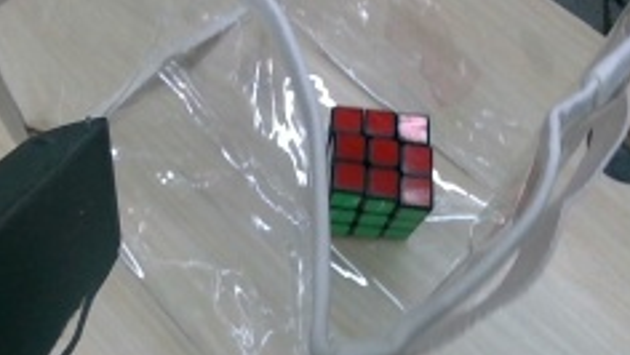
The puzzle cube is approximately 5.4 centimetres in width.
